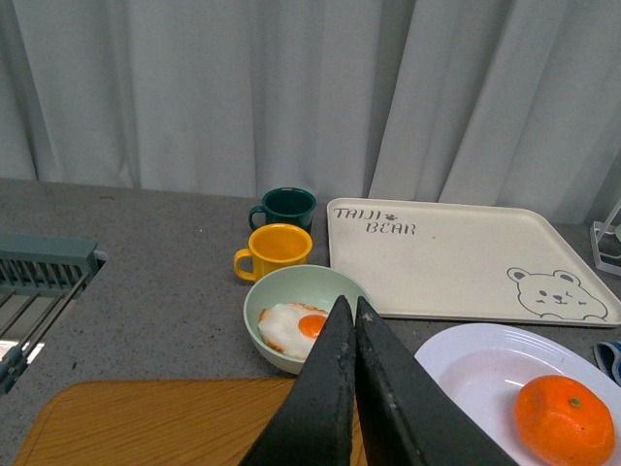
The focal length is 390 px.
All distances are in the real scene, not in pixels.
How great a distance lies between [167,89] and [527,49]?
51.9 cm

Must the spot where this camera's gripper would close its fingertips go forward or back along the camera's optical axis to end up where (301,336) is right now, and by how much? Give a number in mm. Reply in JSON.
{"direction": "forward", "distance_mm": 298}

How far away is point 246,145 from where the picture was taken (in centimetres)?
63.3

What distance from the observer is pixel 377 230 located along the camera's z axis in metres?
0.625

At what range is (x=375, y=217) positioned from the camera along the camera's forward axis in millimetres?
653

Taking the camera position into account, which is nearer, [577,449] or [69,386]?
[577,449]

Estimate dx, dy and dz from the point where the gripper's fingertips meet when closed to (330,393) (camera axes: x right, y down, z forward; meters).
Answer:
(-0.007, 0.008, -0.036)

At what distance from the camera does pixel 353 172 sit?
64.6 centimetres

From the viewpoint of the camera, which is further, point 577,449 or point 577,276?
point 577,276

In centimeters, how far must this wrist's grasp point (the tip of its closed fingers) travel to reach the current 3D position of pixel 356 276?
43.3

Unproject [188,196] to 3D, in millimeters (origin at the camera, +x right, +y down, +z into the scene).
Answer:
(-214, -75, 685)

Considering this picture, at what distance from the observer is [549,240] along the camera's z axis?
0.640m

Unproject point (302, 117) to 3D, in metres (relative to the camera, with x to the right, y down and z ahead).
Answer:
(-0.012, -0.189, 0.606)

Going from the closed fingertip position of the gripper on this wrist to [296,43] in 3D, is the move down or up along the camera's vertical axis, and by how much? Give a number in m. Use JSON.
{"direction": "up", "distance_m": 0.295}

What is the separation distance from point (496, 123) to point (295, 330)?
44.4 cm

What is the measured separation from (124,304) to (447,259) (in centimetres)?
44.5

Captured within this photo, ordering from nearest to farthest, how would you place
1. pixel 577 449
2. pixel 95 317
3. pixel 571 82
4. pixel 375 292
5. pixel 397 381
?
pixel 397 381 → pixel 577 449 → pixel 95 317 → pixel 375 292 → pixel 571 82

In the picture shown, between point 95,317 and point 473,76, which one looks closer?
point 95,317

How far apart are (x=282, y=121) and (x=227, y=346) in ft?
1.187

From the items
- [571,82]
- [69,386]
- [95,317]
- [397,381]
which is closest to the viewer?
[397,381]

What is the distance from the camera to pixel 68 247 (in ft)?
1.777

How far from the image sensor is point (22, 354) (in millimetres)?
423

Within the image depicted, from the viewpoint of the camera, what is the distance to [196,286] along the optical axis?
19.43 inches

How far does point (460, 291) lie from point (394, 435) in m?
0.495

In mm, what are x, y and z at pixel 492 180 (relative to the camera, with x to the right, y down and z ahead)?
(307, -99, 648)

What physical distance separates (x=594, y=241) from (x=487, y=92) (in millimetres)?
312

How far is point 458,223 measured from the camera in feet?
2.157
